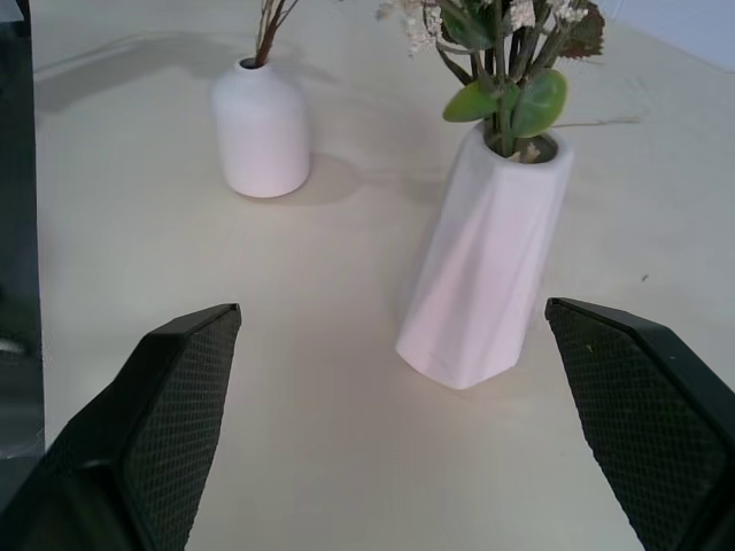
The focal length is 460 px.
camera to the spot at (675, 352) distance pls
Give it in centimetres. 6.9
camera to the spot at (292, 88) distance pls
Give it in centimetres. 32.4
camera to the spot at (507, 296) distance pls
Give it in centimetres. 22.0
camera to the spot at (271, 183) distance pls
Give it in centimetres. 35.1
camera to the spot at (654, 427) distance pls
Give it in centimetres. 6.7
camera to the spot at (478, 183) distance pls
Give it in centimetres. 19.6
